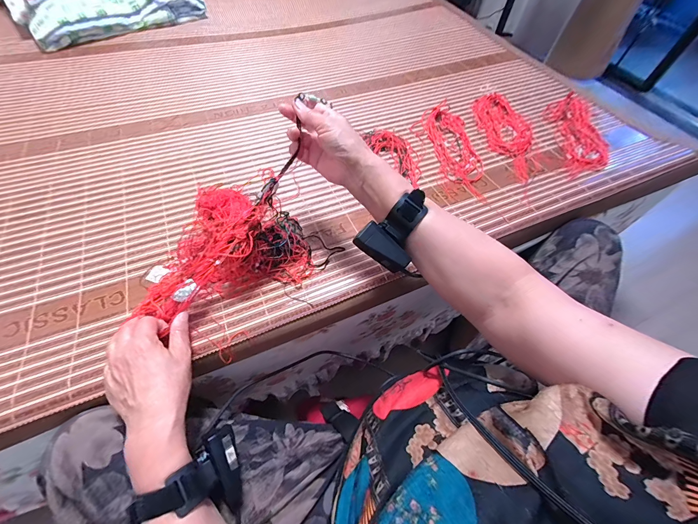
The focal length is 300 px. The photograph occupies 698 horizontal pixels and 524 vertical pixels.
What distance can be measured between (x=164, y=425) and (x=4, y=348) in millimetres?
287

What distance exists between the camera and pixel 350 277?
454 millimetres

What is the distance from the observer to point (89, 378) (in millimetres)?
370

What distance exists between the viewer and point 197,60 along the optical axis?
0.821m

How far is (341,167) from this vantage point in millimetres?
370

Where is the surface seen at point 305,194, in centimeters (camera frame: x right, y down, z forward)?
(-8.3, -13.0, 57.0)

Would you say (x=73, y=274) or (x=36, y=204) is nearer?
(x=73, y=274)

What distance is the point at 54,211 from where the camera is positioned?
1.710 feet

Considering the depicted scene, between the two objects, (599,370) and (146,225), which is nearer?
(599,370)

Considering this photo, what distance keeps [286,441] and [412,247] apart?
315 millimetres

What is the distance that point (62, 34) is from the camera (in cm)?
81.6

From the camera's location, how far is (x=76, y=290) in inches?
17.19

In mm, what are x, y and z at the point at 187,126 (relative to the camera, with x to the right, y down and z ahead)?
(-367, -308, 675)

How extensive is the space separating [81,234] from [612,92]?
8.439ft

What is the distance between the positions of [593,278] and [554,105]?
502mm

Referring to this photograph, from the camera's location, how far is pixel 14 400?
348mm

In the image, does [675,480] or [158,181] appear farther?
[158,181]

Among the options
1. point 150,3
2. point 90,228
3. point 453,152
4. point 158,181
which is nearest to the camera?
point 90,228

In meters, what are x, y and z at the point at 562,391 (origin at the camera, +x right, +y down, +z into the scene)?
(0.164, 0.100, 0.230)

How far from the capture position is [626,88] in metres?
1.769

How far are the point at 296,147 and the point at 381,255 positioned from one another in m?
0.185

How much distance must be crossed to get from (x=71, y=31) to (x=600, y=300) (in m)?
1.395

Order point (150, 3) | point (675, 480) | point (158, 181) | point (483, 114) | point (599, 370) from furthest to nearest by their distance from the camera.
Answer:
point (150, 3)
point (483, 114)
point (158, 181)
point (599, 370)
point (675, 480)
